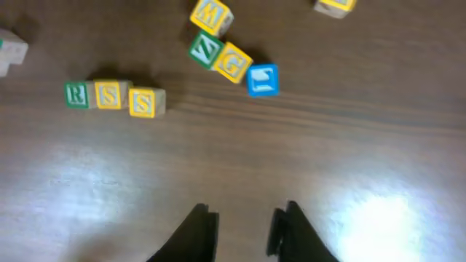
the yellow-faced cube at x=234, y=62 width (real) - 33 millimeters.
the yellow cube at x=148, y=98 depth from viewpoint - 267 millimeters.
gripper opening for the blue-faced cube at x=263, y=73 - 31 millimeters.
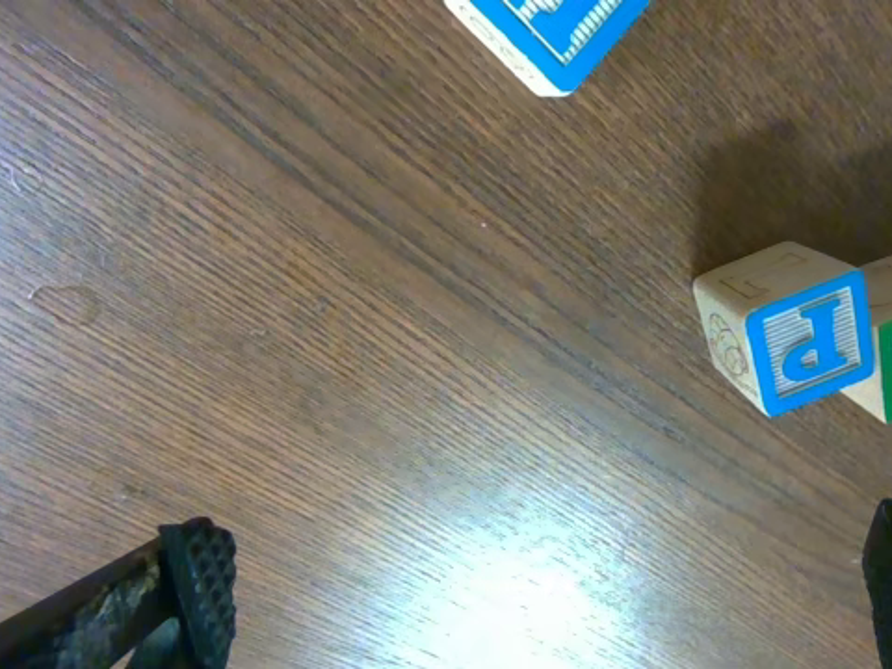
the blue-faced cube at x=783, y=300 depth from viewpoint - 137 millimeters.
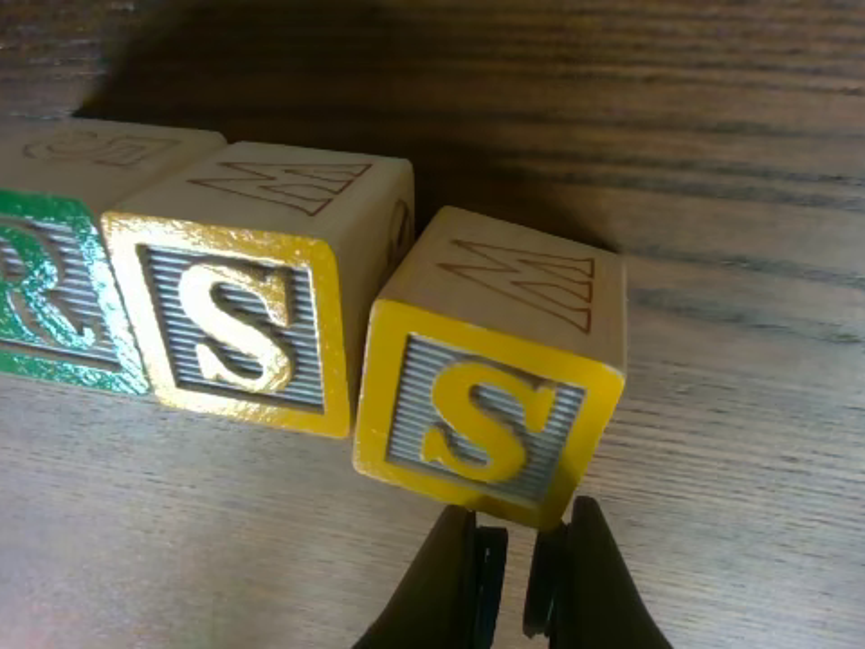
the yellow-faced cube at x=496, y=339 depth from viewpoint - 69 millimeters.
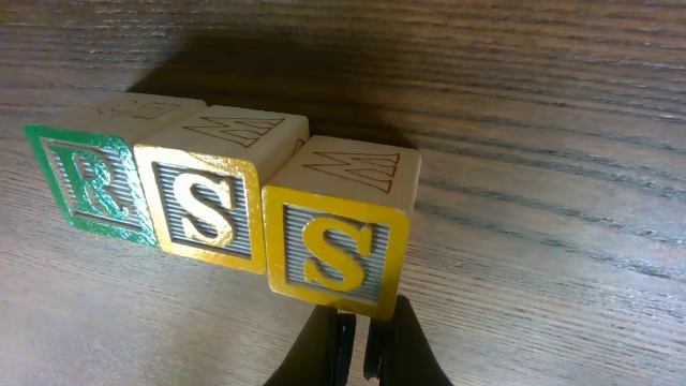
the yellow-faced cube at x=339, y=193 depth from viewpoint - 69 millimeters.
